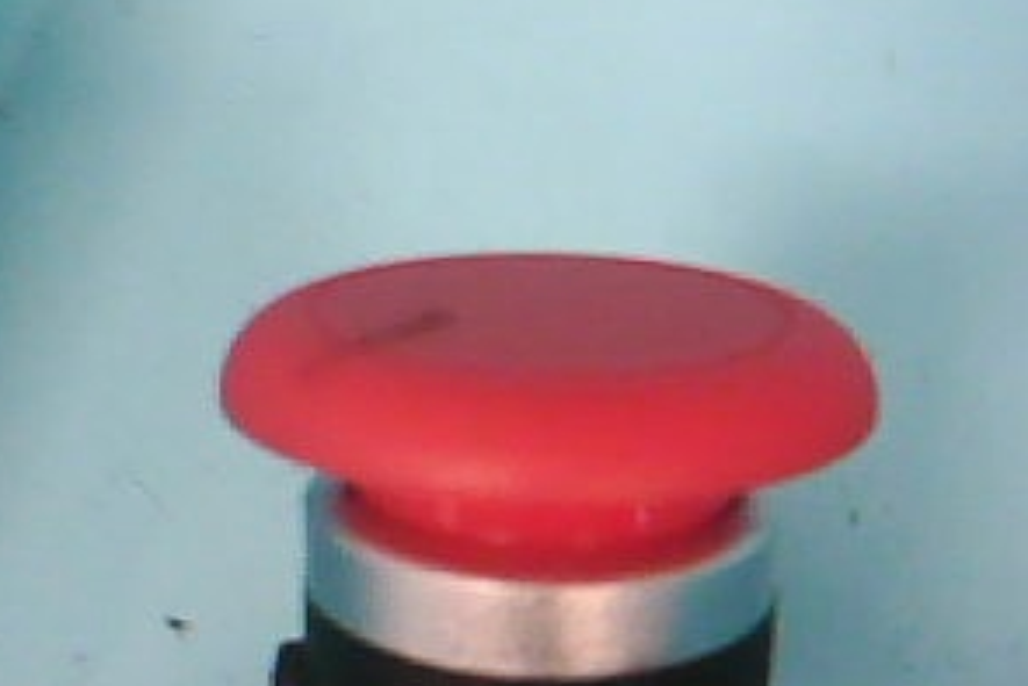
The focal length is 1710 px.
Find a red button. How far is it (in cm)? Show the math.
Location: (520, 412)
Opposite edges: (228, 412), (876, 412)
Size in the image = 876 − 228 = 648 px
Physical size ≈ 3.7 cm
Depth = focal length × physical size / size in the image = 1710 × 3.7 / 648 = 9.8 cm
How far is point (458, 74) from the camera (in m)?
0.199
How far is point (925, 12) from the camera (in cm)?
20.0
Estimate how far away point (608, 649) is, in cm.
9.3
